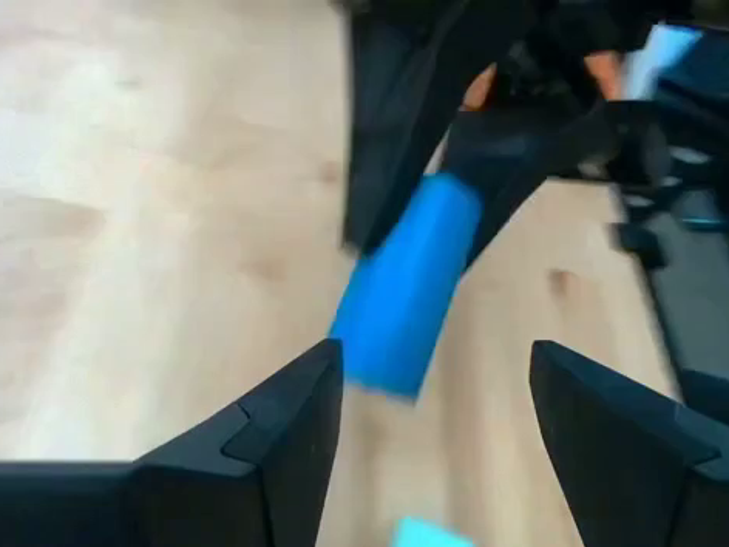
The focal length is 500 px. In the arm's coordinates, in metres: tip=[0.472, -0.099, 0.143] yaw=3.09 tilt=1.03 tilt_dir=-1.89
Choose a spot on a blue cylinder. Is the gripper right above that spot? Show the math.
Blue cylinder: pixel (394, 303)
Where the gripper would land: (394, 405)
Error right in the image ≈ -0.005 m
Error up in the image ≈ 0.023 m
Image right, in the arm's axes = (cos(yaw), sin(yaw)) = (cos(3.09), sin(3.09)) = (-0.999, 0.052)
Image up, in the arm's axes = (-sin(yaw), cos(yaw)) = (-0.052, -0.999)
Move = error right × image right + error up × image up = -0.005 × (-0.999, 0.052) + 0.023 × (-0.052, -0.999) = (0.004, -0.023) m
New position = tip + move = (0.472, -0.099) + (0.004, -0.023) = (0.476, -0.122) m
Distance to move = √(0.004² + (-0.023)²) = 0.023 m
Lined up (within 0.02 m)? 0.023 ≥ 0.02, so no
